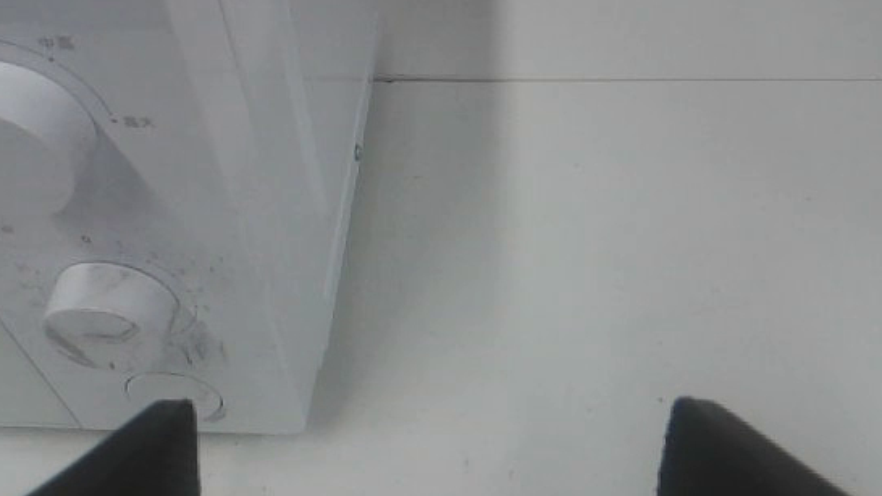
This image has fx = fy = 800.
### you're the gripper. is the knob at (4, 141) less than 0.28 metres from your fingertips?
Yes.

